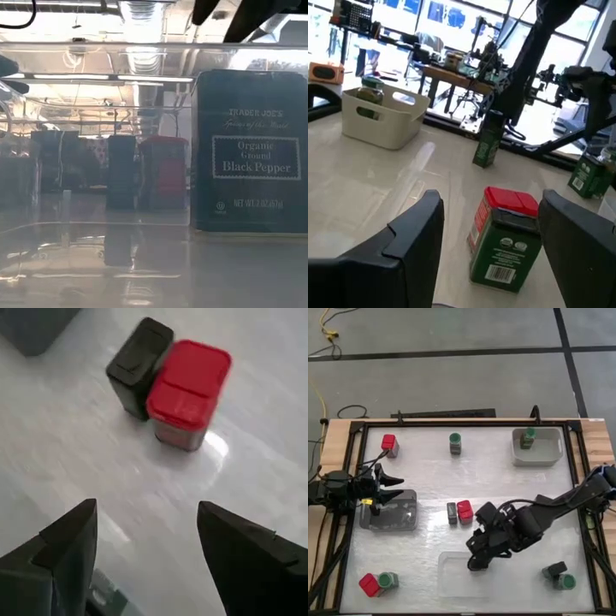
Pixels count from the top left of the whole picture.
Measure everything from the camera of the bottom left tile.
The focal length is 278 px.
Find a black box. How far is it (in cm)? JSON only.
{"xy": [137, 361], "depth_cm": 21.5}
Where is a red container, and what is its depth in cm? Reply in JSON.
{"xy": [190, 389], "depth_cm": 20.4}
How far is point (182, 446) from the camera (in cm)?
26.5
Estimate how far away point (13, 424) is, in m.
0.328
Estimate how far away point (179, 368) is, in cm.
20.8
